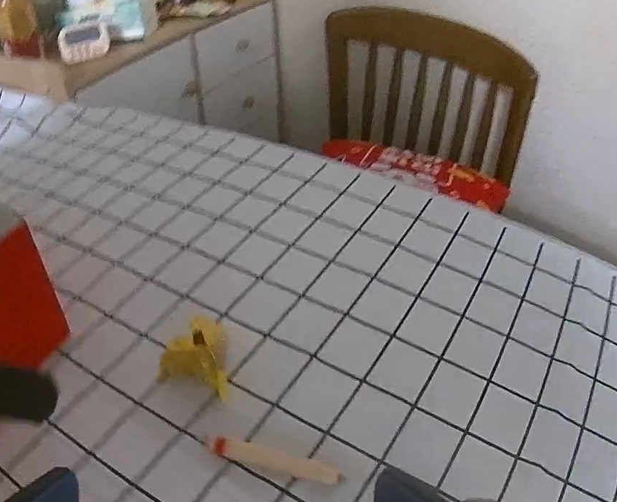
> Where along the depth axis is the spot at (168, 53), counting from the camera?
Looks like 86.9 centimetres.
> Can you tell how far the spot at (177, 46) is from the camera?
Roughly 88.6 centimetres.
> The yellow packet @ (196, 355) is less than 20 centimetres from camera, true? Yes or no?
no
> Please estimate how far the spot at (177, 46) lies from the yellow packet @ (196, 355).
Best guess: 72.9 centimetres.
> Tell me the distance from the viewpoint to the stick @ (276, 459).
29.2 centimetres or so.
> Is the spot at (246, 335) farther from the camera than the spot at (74, 266), or is it the other way around?
Looks like the spot at (74, 266).
> For the spot at (22, 198) and the spot at (15, 396), which is farther from the camera?
I think the spot at (22, 198).
> Along the viewing direction, how far away is the spot at (442, 93)?
I'd estimate 103.8 centimetres.
